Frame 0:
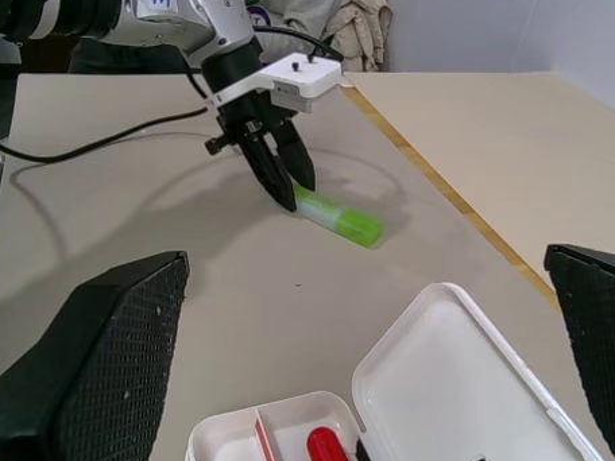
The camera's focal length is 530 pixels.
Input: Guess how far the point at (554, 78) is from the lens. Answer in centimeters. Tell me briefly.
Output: I'd estimate 82.6cm.
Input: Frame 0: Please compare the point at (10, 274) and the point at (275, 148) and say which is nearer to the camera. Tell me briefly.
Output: The point at (10, 274), by the look of it.
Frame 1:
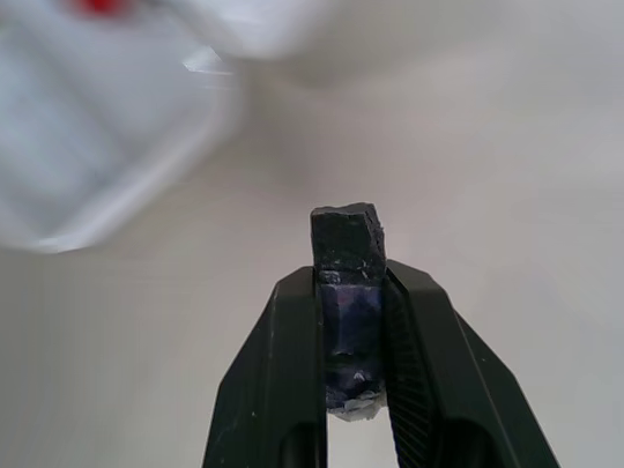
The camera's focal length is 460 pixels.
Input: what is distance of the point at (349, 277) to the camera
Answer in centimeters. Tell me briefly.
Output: Depth: 8.4cm.
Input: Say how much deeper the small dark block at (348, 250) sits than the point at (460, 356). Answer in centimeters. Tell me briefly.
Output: By about 2.1cm.
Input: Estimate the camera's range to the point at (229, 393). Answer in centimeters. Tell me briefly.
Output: Close to 6.4cm.
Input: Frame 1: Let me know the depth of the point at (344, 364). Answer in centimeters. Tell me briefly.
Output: 8.3cm from the camera.
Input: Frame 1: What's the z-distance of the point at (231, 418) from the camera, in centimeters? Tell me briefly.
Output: It's 6.0cm away.
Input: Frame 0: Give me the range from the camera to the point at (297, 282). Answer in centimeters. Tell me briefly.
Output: Roughly 38.8cm from the viewpoint.
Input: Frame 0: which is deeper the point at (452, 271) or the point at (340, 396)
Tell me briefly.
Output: That would be the point at (452, 271).
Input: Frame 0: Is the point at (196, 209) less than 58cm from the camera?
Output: yes
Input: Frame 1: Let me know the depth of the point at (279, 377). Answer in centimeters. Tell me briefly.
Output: I'd estimate 6.2cm.
